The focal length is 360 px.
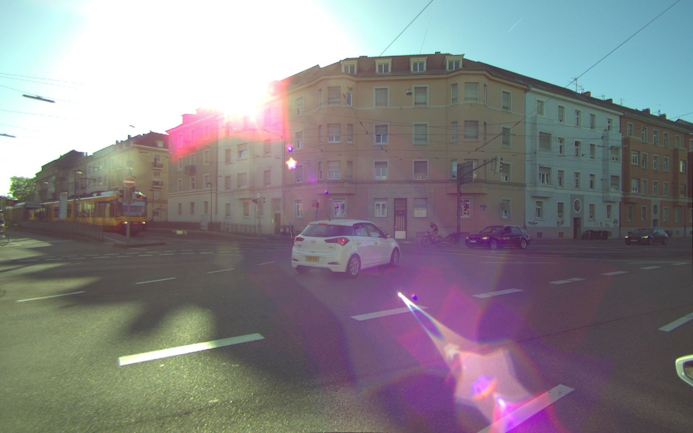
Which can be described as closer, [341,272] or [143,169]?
[341,272]

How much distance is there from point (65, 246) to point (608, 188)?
5136cm

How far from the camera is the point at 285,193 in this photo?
37.6 metres

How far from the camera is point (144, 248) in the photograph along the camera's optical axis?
15.2 metres

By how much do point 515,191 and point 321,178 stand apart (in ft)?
63.3

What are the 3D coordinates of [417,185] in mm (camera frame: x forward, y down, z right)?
(33398, -3068, 6420)

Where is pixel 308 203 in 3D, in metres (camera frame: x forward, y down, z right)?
(35.41, -1.47, -4.09)

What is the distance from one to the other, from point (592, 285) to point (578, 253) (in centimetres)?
850

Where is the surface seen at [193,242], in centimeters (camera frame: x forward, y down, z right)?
(1866, 118, -818)

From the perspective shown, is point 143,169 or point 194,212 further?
point 143,169

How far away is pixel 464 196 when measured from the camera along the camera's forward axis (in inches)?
1460

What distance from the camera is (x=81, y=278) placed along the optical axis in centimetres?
751

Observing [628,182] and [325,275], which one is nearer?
[325,275]

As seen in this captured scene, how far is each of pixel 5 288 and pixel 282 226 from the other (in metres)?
31.0

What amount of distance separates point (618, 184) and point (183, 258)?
51572 millimetres

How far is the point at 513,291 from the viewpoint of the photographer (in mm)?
7167

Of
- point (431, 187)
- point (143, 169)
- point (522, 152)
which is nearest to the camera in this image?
point (431, 187)

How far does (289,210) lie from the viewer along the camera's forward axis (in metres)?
37.2

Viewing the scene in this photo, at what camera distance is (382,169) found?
37400 mm

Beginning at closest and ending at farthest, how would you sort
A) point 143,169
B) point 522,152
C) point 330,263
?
point 330,263, point 522,152, point 143,169

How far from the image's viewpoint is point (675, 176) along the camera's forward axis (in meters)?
50.7

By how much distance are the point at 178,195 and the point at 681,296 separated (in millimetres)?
57103

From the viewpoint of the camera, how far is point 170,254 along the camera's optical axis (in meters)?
12.7
